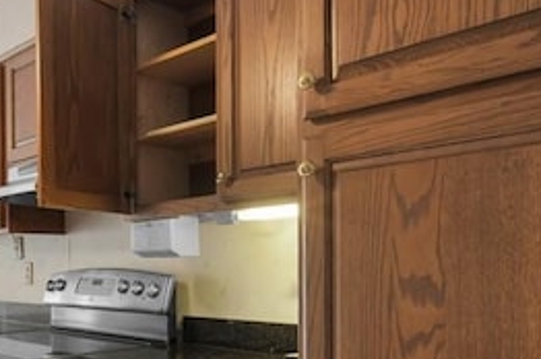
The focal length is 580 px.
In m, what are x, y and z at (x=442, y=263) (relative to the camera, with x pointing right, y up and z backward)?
(0.26, -0.14, -1.01)

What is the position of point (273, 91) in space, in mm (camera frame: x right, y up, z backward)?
(-8, 229, -1681)

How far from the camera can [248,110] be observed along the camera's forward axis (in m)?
1.72

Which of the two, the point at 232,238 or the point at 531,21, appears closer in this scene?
the point at 531,21

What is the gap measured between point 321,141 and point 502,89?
291 millimetres

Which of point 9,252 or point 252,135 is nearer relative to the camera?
point 252,135

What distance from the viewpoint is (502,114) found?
39.2 inches

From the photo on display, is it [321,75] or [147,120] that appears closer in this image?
[321,75]

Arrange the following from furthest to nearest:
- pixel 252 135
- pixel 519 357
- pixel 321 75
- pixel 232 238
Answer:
pixel 232 238 → pixel 252 135 → pixel 321 75 → pixel 519 357

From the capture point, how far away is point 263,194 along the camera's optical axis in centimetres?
166

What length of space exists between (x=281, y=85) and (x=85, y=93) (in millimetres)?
696

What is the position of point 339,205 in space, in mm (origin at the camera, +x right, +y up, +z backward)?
(113, -52, -1115)

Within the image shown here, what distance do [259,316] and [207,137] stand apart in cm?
63

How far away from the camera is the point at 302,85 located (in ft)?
3.89

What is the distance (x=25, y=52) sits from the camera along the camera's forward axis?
240 centimetres

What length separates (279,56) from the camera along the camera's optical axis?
1.68 m

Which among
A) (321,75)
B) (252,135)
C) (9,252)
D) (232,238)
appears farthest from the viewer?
(9,252)

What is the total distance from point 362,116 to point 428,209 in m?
0.20

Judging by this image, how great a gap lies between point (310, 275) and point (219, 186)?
679 mm

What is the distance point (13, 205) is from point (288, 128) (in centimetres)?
145

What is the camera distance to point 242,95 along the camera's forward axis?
173 cm

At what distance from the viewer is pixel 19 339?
2.08m

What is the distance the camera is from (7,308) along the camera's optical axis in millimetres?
2862
